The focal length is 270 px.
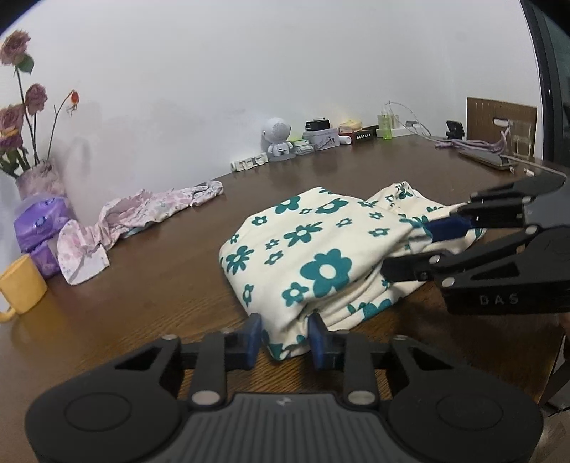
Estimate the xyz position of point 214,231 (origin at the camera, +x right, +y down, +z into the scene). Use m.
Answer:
(-0.105, -0.040, 0.382)

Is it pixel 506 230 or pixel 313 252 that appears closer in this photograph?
pixel 313 252

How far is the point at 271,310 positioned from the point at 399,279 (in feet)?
0.286

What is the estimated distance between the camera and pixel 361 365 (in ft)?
0.254

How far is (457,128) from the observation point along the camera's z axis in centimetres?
70.3

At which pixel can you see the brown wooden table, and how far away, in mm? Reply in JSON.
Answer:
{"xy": [171, 285], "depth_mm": 277}

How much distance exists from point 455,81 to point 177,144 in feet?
5.196

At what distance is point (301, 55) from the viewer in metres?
0.709

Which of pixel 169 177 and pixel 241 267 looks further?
pixel 169 177

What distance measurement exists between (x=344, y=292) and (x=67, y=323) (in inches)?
13.22

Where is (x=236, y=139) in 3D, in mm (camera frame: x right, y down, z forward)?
(-148, -362, 737)

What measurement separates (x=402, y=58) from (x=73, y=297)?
4.739 feet

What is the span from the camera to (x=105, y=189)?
59.9 centimetres

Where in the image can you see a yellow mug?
(21,289)

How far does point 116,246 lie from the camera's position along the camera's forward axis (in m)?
0.430

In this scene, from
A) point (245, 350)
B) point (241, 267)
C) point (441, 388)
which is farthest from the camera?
point (241, 267)

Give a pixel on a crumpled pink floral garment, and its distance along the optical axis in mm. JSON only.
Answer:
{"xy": [142, 213], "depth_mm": 469}

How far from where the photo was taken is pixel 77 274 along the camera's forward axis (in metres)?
0.350

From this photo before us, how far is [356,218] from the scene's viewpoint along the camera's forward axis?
0.198 metres

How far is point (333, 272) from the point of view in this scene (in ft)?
0.525

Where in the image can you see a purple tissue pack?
[41,228]
